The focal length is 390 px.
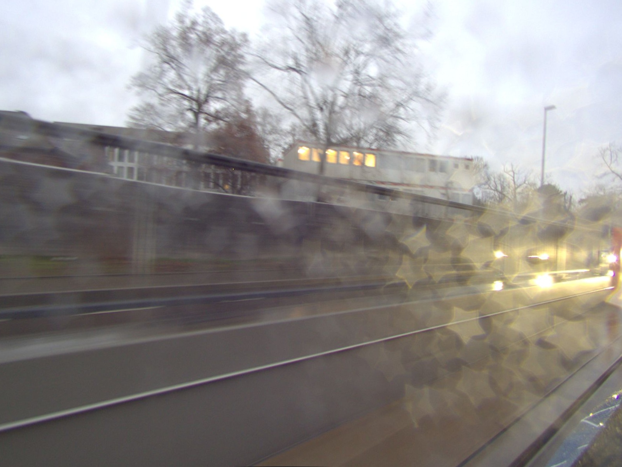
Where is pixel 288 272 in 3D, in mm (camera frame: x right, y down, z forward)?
(-633, 1062, 10864)

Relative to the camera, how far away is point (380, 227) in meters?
17.6

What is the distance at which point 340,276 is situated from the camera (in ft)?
35.9

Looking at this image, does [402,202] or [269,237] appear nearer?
[269,237]

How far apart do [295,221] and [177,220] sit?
11.3 ft

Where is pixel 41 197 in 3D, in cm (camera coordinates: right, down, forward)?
(-632, -81, 863)

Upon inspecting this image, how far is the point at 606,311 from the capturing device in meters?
7.78

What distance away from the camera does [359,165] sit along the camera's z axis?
33.8 metres

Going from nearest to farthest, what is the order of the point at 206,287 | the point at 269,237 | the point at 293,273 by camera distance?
1. the point at 206,287
2. the point at 293,273
3. the point at 269,237

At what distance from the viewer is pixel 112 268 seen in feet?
28.2

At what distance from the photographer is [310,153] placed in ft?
107

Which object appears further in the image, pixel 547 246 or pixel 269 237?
pixel 269 237

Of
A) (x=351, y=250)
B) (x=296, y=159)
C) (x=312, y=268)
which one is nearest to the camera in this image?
(x=312, y=268)

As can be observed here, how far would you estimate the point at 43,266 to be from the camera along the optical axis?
790 centimetres

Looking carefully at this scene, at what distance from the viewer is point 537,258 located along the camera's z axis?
6.57 m

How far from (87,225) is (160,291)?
3.54m

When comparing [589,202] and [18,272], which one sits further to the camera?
[589,202]

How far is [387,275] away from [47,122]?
11.5m

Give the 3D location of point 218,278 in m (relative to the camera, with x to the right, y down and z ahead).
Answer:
(-2.17, 1.01, 8.92)

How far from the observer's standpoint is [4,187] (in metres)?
8.13

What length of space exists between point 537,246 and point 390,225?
11.7m

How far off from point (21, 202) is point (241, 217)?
5.99 m

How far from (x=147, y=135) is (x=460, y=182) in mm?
33195
